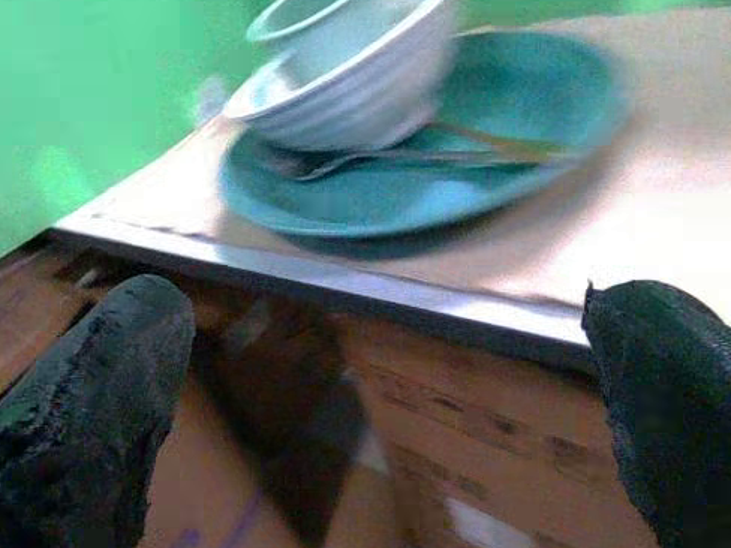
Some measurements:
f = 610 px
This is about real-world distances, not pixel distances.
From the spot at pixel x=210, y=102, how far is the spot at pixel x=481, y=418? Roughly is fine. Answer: 37 centimetres
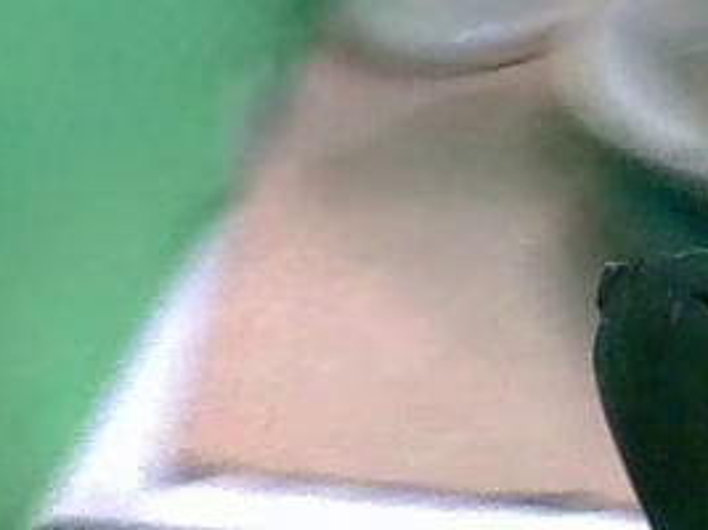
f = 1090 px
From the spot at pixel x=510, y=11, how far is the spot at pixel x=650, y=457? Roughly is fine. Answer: 35 centimetres
